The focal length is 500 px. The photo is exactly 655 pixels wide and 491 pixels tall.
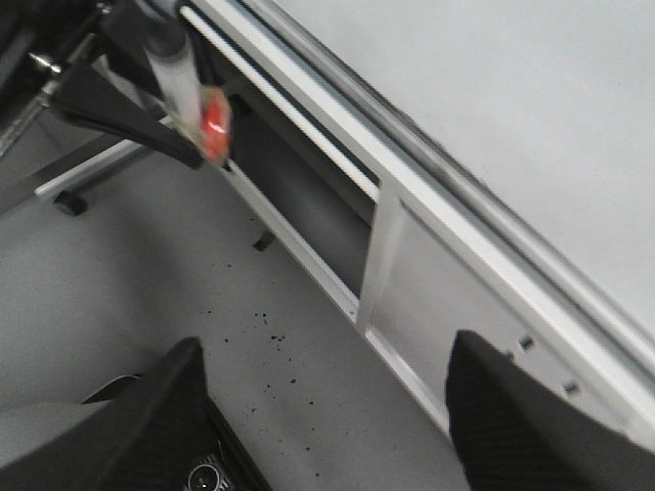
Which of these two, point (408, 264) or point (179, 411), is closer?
point (179, 411)

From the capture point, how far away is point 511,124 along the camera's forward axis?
235mm

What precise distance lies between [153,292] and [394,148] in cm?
93.6

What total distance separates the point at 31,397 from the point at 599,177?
1.14 meters

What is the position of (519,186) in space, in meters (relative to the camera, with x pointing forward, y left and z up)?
(0.256, -0.096, 0.025)

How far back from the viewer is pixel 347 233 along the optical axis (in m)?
1.08

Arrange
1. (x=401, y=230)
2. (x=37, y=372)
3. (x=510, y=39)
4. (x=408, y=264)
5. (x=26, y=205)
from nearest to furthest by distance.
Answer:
(x=510, y=39)
(x=401, y=230)
(x=408, y=264)
(x=37, y=372)
(x=26, y=205)

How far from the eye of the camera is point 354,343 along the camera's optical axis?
104.2 centimetres

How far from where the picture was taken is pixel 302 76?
1.273ft

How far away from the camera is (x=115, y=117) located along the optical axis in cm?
23.5

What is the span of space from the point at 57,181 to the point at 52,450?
1281mm

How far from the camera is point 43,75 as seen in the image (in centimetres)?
22.0

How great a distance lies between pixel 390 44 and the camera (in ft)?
0.90

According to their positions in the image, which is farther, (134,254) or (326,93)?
(134,254)

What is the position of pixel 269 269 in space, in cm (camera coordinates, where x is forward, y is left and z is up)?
(116.6, 14.4, -8.0)

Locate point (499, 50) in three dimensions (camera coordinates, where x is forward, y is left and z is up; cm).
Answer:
(21.6, -7.2, 7.9)

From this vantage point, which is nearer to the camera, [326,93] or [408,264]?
[326,93]

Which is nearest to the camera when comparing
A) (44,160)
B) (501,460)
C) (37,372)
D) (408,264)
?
(501,460)

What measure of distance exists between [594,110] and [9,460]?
614 millimetres

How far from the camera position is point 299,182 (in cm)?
115.3

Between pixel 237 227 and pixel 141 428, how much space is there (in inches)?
45.77

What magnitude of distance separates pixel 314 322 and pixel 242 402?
21.7 centimetres

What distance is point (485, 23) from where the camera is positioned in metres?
0.21
